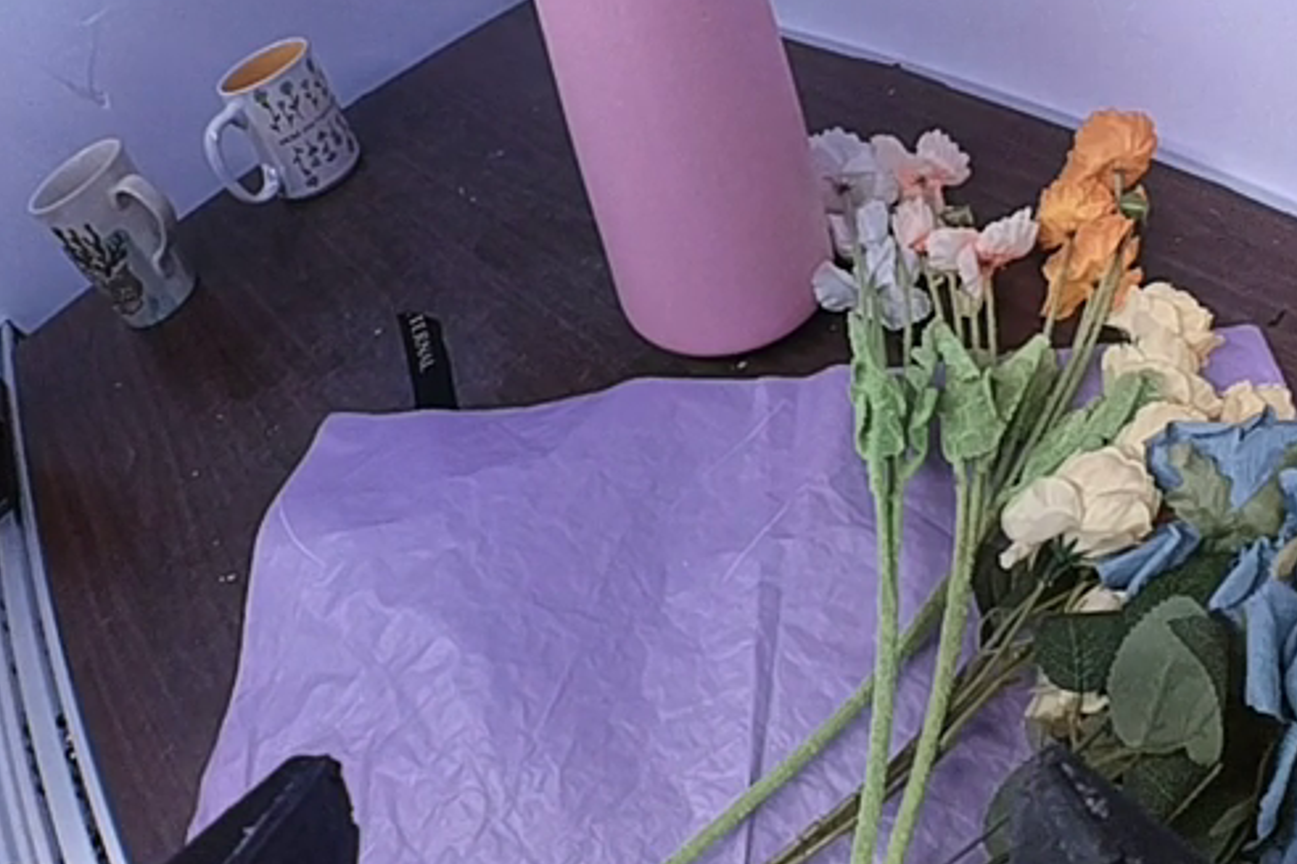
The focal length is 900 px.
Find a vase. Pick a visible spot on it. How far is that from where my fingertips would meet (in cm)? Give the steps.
Where the fingertips would meet: at (677, 812), depth ~ 9.2 cm
Vase: at (682, 107), depth ~ 37.4 cm
Ahead = object depth - fingertip depth = 37.4 - 9.2 = 28.2 cm
Right of the fingertips ~ 0.7 cm
Down from the fingertips ~ -15.1 cm
Total distance = sqrt(ahead**2 + right**2 + down**2) = sqrt(28.2**2 + 0.7**2 + (-15.1)**2) = 32.0 cm
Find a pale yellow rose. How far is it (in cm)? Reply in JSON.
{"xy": [1240, 392], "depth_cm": 33.6}
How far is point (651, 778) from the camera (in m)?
0.32
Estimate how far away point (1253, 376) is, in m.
0.38
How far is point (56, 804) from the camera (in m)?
0.36
